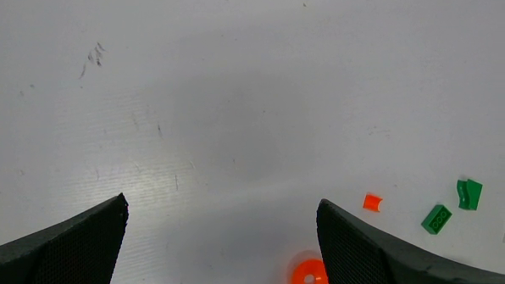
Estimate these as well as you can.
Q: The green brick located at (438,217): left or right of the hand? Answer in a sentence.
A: Measured against the claw, the green brick located at (438,217) lies right.
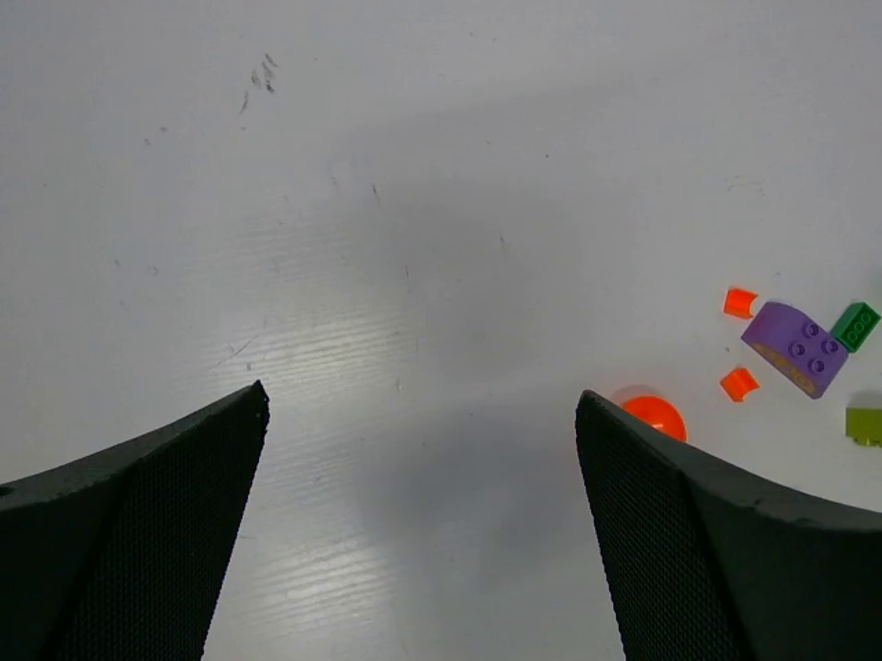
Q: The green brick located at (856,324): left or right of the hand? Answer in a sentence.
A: Measured against the claw, the green brick located at (856,324) lies right.
